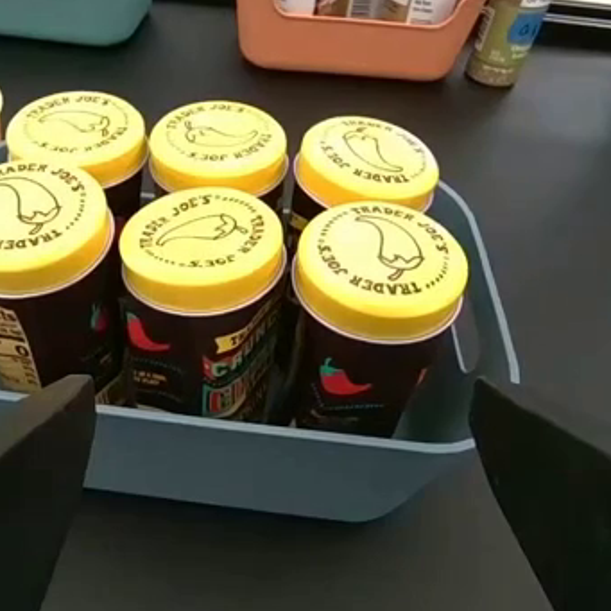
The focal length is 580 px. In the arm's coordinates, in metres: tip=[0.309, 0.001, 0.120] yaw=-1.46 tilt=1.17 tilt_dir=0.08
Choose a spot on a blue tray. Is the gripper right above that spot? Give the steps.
Blue tray: at (189, 452)
Where the gripper would land: below the image
Error right in the image ≈ -0.018 m
Error up in the image ≈ 0.034 m
Image right, in the arm's axes = (cos(yaw), sin(yaw)) = (cos(-1.46), sin(-1.46)) = (0.111, -0.994)
Image up, in the arm's axes = (-sin(yaw), cos(yaw)) = (0.994, 0.111)
Move = error right × image right + error up × image up = -0.018 × (0.111, -0.994) + 0.034 × (0.994, 0.111) = (0.032, 0.022) m
Goal = tip + move = (0.309, 0.001) + (0.032, 0.022) = (0.341, 0.023) m
Length of the move = √(0.032² + 0.022²) = 0.039 m
Lined up (within 0.02 m)? 0.039 ≥ 0.02, so no
